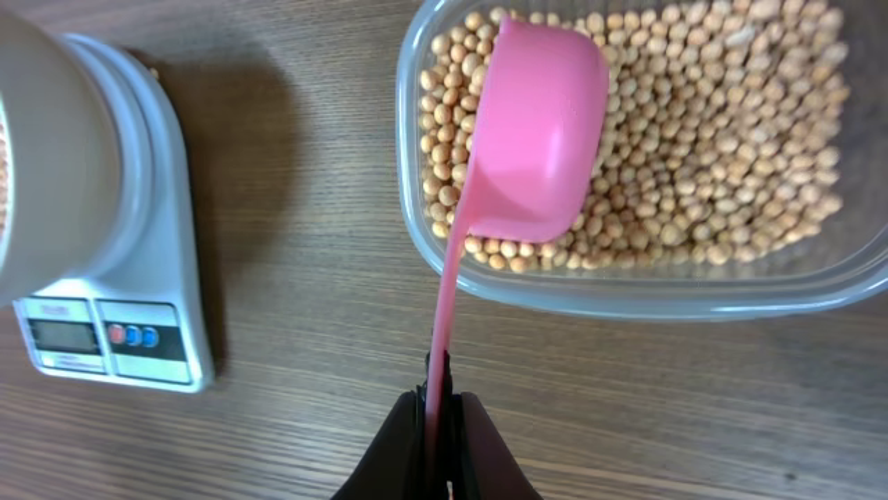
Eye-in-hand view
The lateral shift required before the jaws line up with the display is 26 cm left.
The separation between the fingertips and the bowl at 827,271 measures 12 cm.
In the wrist camera view, aligning the jaws with the pink scoop takes a move of 3 cm right and 6 cm up.
Only counting the approach direction, the display is forward of the fingertip plane by 18 cm.
The gap from the gripper tips to the white kitchen scale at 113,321 is around 28 cm.
